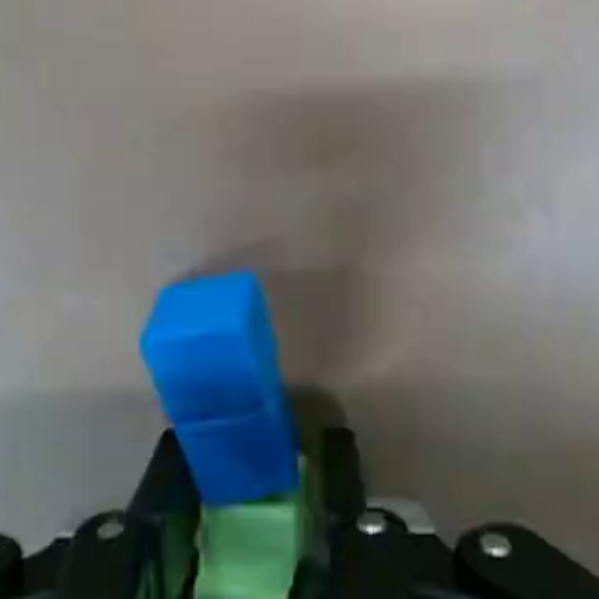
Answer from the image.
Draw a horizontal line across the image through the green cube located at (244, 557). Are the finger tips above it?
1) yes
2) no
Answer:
1
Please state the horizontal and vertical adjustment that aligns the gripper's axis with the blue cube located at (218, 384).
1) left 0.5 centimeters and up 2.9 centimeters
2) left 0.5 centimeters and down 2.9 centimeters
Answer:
1
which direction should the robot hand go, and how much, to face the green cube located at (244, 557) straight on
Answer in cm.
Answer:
left 0.2 centimeters and down 0.4 centimeters
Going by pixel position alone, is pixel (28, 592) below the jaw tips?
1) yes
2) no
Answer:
1
